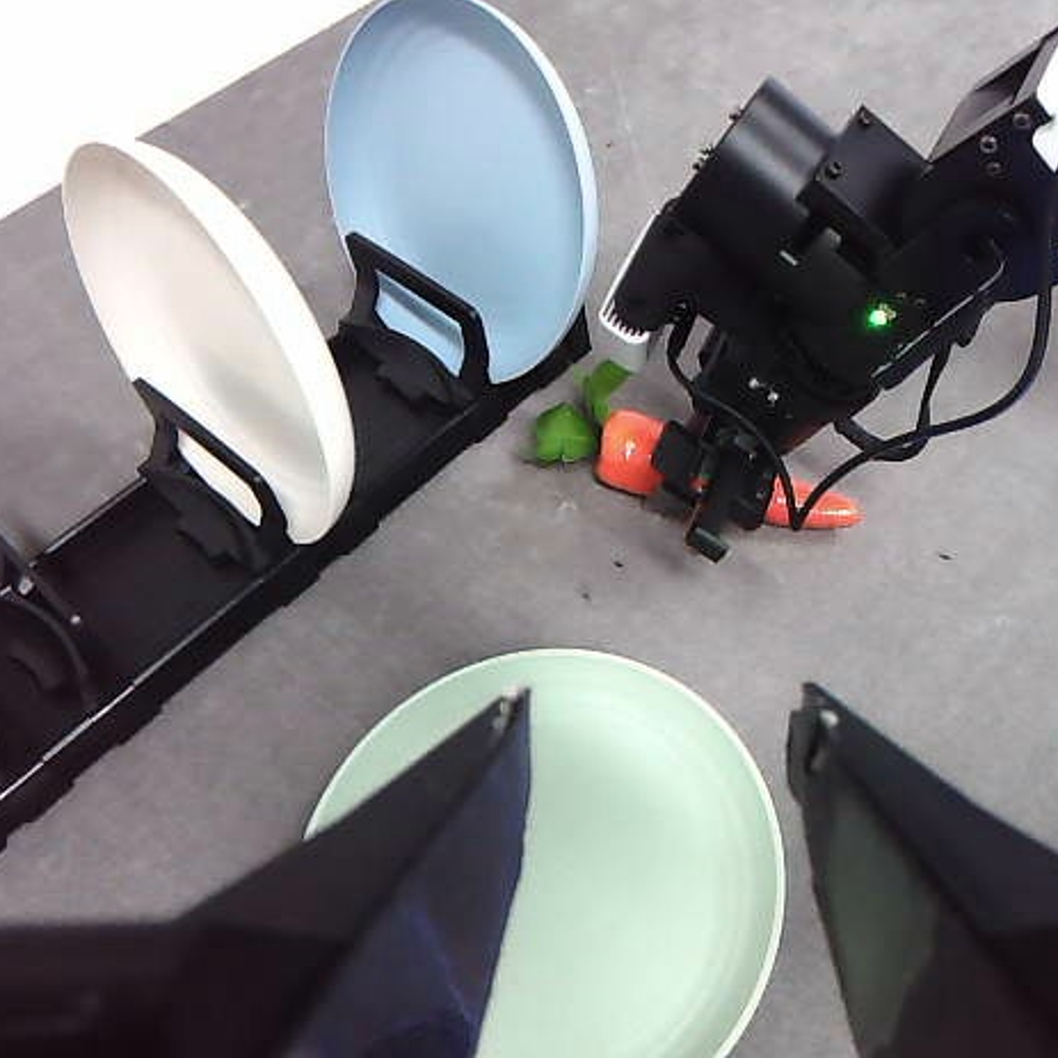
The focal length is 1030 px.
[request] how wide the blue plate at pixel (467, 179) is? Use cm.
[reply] About 18.2 centimetres across.
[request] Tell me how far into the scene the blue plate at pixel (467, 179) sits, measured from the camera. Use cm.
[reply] 55.8 centimetres from the camera.
